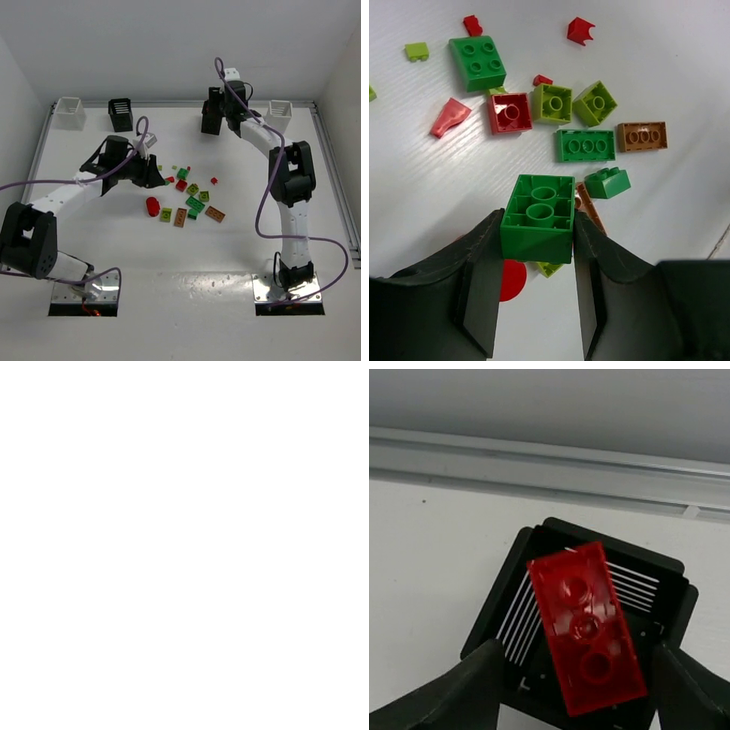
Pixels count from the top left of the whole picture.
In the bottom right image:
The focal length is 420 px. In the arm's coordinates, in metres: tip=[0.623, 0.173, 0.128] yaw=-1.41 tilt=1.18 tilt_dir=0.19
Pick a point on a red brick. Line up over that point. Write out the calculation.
Red brick: at (586, 638)
Spot straight below the gripper: (577, 650)
Error right in the picture ≈ 0.004 m
Error up in the picture ≈ 0.002 m
Picture right, in the arm's axes = (cos(yaw), sin(yaw)) = (cos(-1.41), sin(-1.41)) = (0.160, -0.987)
Picture up, in the arm's axes = (-sin(yaw), cos(yaw)) = (0.987, 0.160)
Move = error right * picture right + error up * picture up = 0.004 * (0.160, -0.987) + 0.002 * (0.987, 0.160) = (0.003, -0.004) m
Goal = tip + move = (0.623, 0.173) + (0.003, -0.004) = (0.626, 0.169) m
Distance to move = sqrt(0.003^2 + (-0.004)^2) = 0.005 m
Lined up to begin with (within 0.02 m)? 0.005 < 0.02, so yes
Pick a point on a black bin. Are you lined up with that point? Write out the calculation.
Black bin: at (505, 594)
Spot straight below the gripper: (577, 650)
Error right in the picture ≈ -0.036 m
Error up in the picture ≈ 0.032 m
Picture right, in the arm's axes = (cos(yaw), sin(yaw)) = (cos(-1.41), sin(-1.41)) = (0.160, -0.987)
Picture up, in the arm's axes = (-sin(yaw), cos(yaw)) = (0.987, 0.160)
Move = error right * picture right + error up * picture up = -0.036 * (0.160, -0.987) + 0.032 * (0.987, 0.160) = (0.026, 0.041) m
Goal = tip + move = (0.623, 0.173) + (0.026, 0.041) = (0.649, 0.214) m
Distance to move = sqrt(0.026^2 + 0.041^2) = 0.049 m
Lined up (within 0.02 m)? 0.049 >= 0.02, so no
